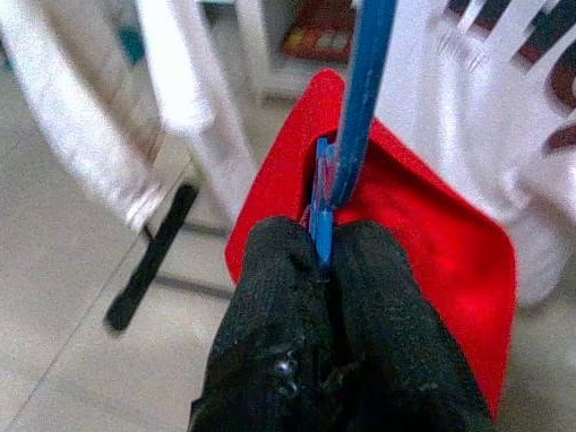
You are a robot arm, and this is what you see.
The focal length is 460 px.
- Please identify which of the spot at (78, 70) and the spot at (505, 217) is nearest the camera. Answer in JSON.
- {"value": "spot at (78, 70)"}
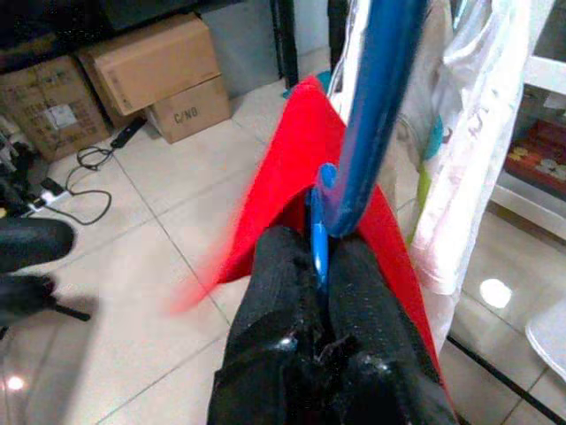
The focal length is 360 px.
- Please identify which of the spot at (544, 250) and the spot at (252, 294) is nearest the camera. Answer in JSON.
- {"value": "spot at (252, 294)"}
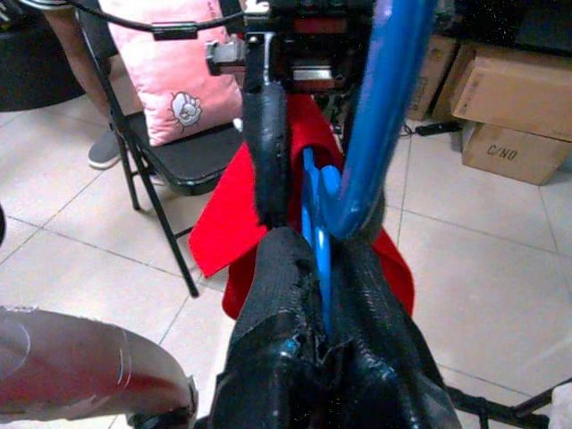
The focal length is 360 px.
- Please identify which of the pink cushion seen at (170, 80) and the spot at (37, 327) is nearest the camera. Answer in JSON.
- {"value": "spot at (37, 327)"}
